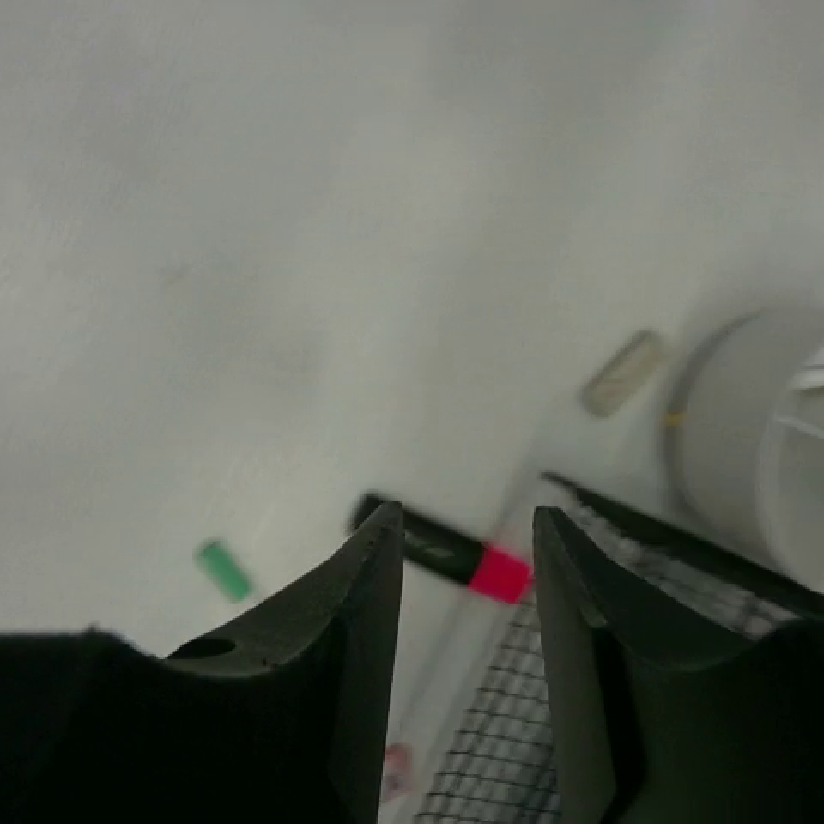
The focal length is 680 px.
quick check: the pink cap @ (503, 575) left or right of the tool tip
right

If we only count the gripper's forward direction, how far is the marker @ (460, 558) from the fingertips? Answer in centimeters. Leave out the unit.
9.9

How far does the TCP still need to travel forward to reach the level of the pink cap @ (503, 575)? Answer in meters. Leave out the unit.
0.097

